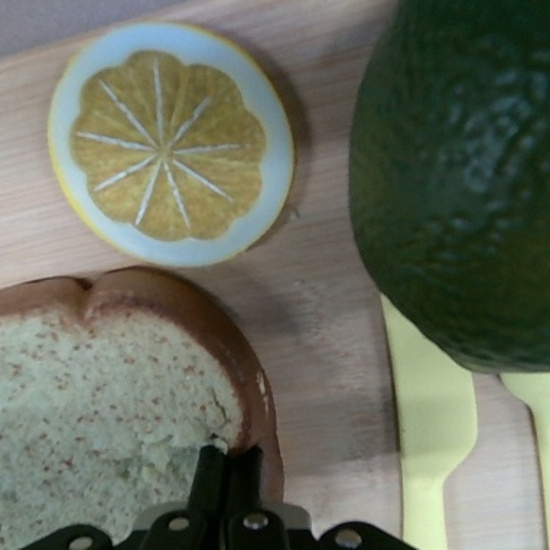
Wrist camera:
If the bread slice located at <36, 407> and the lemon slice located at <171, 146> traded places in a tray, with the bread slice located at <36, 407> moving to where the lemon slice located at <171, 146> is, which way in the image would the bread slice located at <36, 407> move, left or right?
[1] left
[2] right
[2] right

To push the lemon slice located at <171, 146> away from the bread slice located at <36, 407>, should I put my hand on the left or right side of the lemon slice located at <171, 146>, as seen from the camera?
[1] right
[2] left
[2] left

